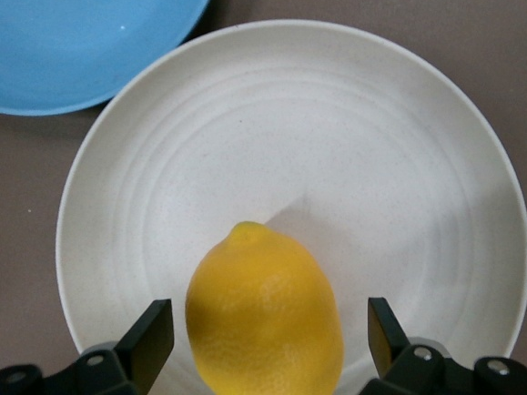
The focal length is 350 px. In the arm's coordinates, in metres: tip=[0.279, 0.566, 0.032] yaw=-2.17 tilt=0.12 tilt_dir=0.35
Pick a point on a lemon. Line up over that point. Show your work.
Lemon: pixel (264, 313)
Going straight down, the gripper lands at: (270, 306)
Offset right in the image ≈ 0.003 m
Offset up in the image ≈ 0.012 m
Image right, in the arm's axes = (cos(yaw), sin(yaw)) = (cos(-2.17), sin(-2.17)) = (-0.564, -0.826)
Image up, in the arm's axes = (-sin(yaw), cos(yaw)) = (0.826, -0.564)
Move = offset right × image right + offset up × image up = 0.003 × (-0.564, -0.826) + 0.012 × (0.826, -0.564) = (0.008, -0.009) m
Goal = tip + move = (0.279, 0.566) + (0.008, -0.009) = (0.287, 0.557) m
Distance to move = √(0.008² + (-0.009)²) = 0.012 m
Lined up to begin with (within 0.02 m)? 0.012 < 0.02, so yes
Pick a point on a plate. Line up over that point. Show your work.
Plate: pixel (382, 167)
Going straight down, the gripper lands at: (270, 306)
Offset right in the image ≈ 0.054 m
Offset up in the image ≈ 0.064 m
Image right, in the arm's axes = (cos(yaw), sin(yaw)) = (cos(-2.17), sin(-2.17)) = (-0.564, -0.826)
Image up, in the arm's axes = (-sin(yaw), cos(yaw)) = (0.826, -0.564)
Move = offset right × image right + offset up × image up = 0.054 × (-0.564, -0.826) + 0.064 × (0.826, -0.564) = (0.022, -0.081) m
Goal = tip + move = (0.279, 0.566) + (0.022, -0.081) = (0.301, 0.485) m
Distance to move = √(0.022² + (-0.081)²) = 0.084 m
Lined up to begin with (within 0.02 m)? 0.084 ≥ 0.02, so no
